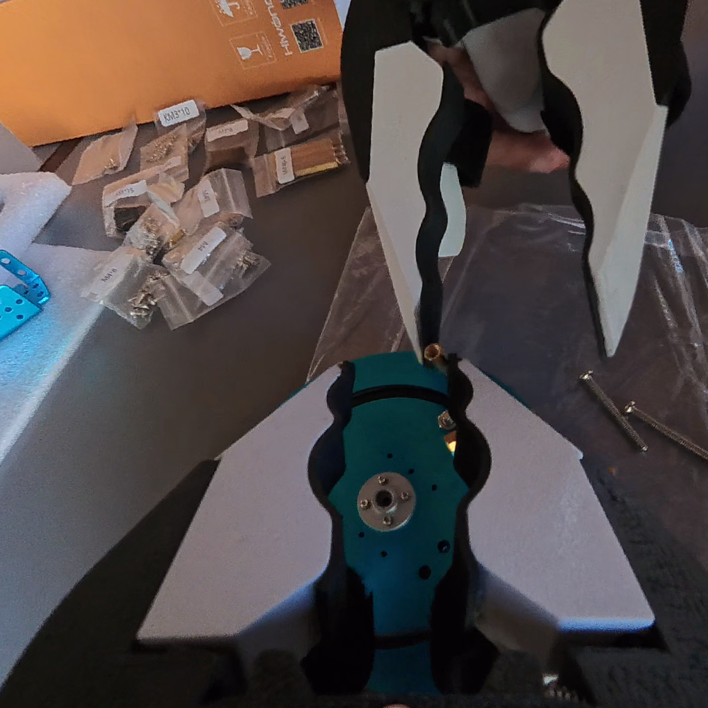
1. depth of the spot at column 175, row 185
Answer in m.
0.30 metres
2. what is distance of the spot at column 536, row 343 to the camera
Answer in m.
0.20 metres
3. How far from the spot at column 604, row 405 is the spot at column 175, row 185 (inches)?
10 inches
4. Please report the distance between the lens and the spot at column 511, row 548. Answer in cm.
7 centimetres
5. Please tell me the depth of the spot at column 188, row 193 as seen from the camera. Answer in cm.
32 centimetres
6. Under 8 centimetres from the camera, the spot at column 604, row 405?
No
